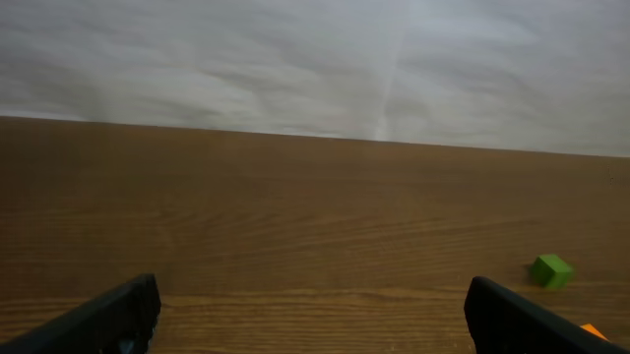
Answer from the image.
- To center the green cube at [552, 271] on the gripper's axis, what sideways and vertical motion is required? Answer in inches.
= right: 10.5, then down: 6.9
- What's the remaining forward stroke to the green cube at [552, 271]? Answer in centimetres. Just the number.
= 20.6
